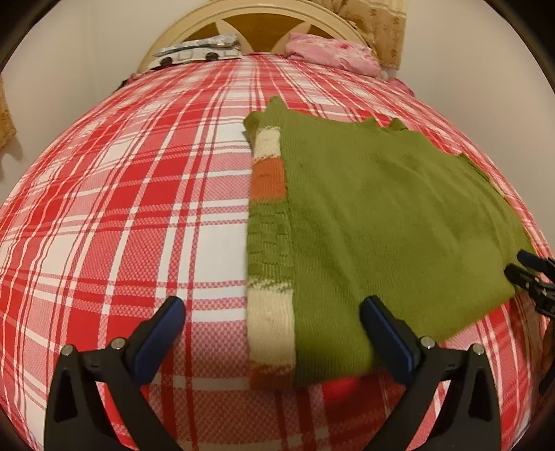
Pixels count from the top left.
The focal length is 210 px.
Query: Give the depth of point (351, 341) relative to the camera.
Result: approx. 0.09 m
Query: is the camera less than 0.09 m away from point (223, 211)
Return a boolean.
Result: false
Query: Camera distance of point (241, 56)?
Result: approx. 0.90 m
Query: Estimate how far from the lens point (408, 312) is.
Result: approx. 0.10 m
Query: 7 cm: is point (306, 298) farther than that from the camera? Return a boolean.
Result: true
